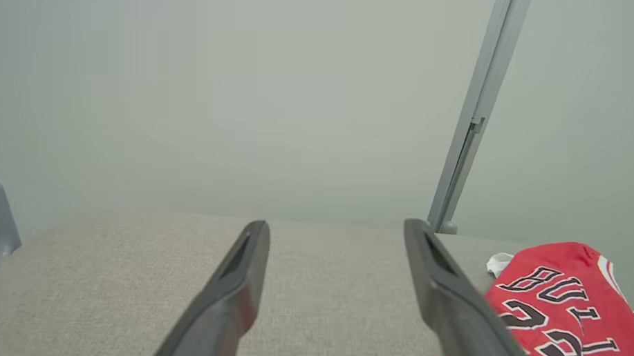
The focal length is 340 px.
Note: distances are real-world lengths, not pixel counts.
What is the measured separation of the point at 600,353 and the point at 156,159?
0.766 metres

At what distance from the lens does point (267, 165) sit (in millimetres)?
735

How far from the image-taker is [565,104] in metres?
0.698

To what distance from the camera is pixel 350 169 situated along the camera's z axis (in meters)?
0.741

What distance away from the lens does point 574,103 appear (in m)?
0.696

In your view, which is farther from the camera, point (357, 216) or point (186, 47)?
point (357, 216)

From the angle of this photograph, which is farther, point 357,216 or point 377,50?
point 357,216

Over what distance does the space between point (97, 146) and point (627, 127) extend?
115.0cm

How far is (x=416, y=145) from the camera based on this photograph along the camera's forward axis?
724mm

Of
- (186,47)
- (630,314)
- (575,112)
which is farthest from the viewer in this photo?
(575,112)

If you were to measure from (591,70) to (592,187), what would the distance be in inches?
11.36

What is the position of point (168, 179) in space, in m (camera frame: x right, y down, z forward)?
(-0.311, 0.005, 0.743)

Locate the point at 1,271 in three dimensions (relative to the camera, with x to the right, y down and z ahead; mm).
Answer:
(-319, 94, 349)

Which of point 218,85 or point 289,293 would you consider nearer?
point 289,293

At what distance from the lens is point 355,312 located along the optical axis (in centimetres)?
31.2

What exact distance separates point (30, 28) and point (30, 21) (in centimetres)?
1.3

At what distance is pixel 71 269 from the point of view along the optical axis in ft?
1.141

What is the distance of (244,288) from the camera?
78 millimetres

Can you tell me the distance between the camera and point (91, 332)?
0.897 feet

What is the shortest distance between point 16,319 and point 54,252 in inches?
4.16

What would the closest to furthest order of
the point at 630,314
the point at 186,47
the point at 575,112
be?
1. the point at 630,314
2. the point at 186,47
3. the point at 575,112

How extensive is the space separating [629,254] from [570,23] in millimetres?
668

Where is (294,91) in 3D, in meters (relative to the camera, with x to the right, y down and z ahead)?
(-0.042, -0.167, 0.678)
